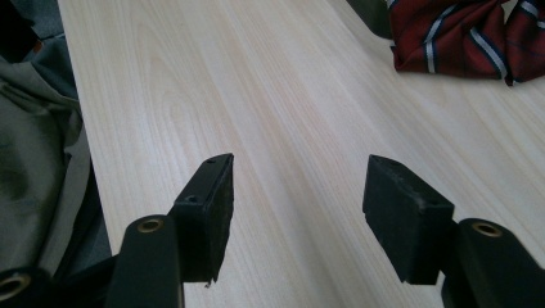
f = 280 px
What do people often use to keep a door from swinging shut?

A doorstop

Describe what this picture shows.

Two black gripper fingers are held open over a light wood-grain tabletop, with dark red striped fabric at the top right and grey-green fabric at the left.

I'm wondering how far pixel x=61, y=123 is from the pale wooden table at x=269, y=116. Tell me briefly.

Approximately 9.8 in.

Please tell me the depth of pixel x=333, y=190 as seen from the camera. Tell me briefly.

6.9 in.

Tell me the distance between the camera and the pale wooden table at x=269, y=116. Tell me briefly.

Somewhere near 7.8 in.

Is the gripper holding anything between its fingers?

No, it's empty.

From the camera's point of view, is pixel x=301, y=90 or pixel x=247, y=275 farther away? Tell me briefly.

Probably pixel x=301, y=90.

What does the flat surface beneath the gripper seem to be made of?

Wood or wood laminate

